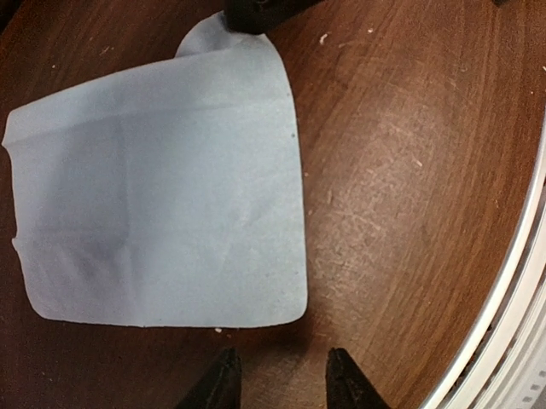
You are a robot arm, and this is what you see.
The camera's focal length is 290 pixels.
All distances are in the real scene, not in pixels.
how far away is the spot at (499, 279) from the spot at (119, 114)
199 mm.
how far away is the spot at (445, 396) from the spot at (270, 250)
135 mm.
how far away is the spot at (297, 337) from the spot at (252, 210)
56 mm.
